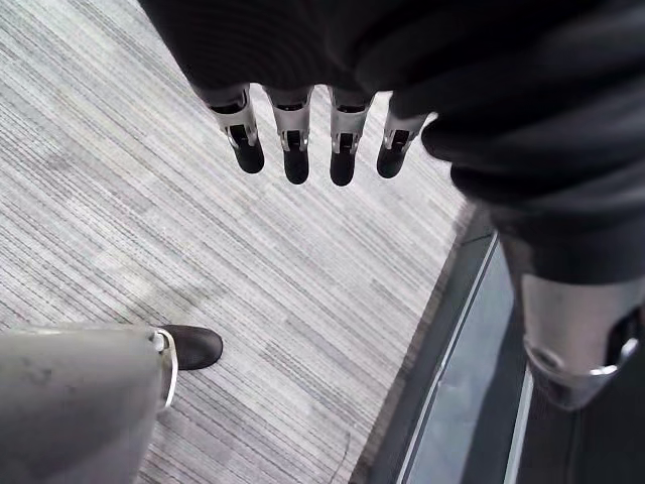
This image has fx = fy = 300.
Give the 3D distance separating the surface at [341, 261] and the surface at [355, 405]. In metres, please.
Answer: 0.284
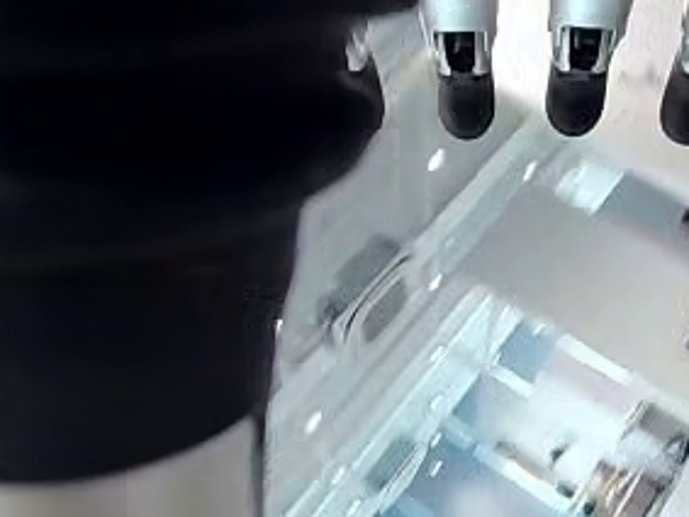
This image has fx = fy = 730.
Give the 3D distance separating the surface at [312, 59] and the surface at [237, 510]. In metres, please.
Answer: 0.045
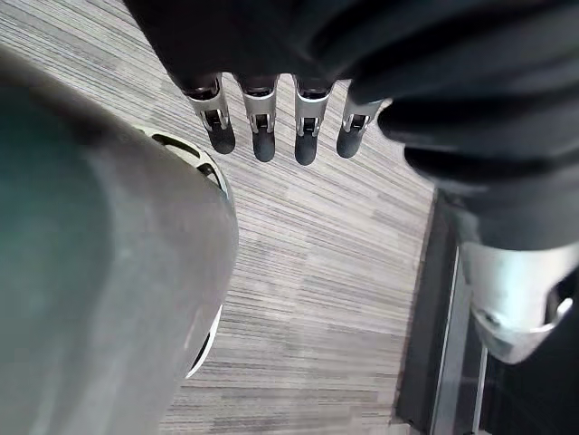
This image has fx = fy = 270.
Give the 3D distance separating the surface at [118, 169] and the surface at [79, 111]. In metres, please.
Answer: 0.026
